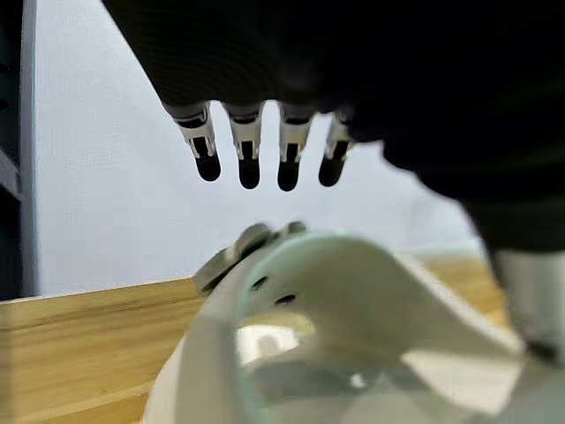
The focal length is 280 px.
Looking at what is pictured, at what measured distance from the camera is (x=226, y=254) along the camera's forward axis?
0.311 ft

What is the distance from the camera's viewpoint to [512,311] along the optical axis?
7.8 cm

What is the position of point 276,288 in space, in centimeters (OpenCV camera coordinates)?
(-0.5, 2.5, 11.3)

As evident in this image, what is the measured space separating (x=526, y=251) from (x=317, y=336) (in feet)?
0.239

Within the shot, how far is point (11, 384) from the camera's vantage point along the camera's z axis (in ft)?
0.416

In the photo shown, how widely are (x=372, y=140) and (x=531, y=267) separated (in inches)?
2.63

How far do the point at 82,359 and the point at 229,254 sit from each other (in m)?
0.114

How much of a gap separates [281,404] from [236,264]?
4.9 cm

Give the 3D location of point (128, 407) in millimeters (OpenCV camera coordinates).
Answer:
(-80, 90, 137)

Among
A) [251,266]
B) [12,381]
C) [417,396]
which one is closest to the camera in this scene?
[251,266]

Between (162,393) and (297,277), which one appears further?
(297,277)

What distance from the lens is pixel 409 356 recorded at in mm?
113

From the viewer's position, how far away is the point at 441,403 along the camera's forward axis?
0.325 feet

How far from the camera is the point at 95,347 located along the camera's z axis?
0.145 meters

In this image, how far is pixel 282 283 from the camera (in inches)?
4.40

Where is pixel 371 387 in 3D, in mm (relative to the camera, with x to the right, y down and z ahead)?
(31, 61, 105)

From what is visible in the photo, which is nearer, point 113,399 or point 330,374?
point 330,374

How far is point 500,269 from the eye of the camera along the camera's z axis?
0.292ft

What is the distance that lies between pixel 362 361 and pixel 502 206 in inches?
3.47

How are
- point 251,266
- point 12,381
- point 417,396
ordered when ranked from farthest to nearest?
point 12,381 > point 417,396 > point 251,266

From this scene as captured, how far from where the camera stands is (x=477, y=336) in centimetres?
11.1

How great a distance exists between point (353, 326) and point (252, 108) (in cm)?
8.4

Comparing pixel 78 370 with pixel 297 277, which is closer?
pixel 297 277
